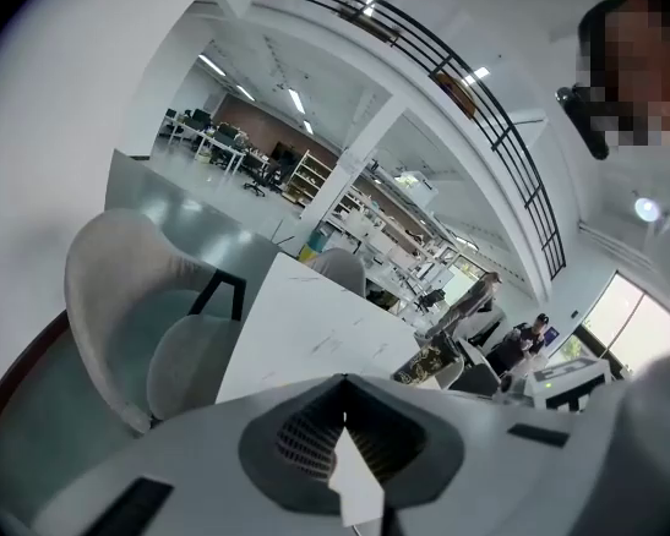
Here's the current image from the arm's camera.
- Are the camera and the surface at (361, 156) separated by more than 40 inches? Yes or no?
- Yes
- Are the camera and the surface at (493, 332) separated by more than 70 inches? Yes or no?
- Yes
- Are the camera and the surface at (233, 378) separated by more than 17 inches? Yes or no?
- No
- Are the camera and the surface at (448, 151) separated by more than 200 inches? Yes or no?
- No
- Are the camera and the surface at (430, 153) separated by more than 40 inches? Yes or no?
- Yes
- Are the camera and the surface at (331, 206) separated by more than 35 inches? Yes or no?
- Yes
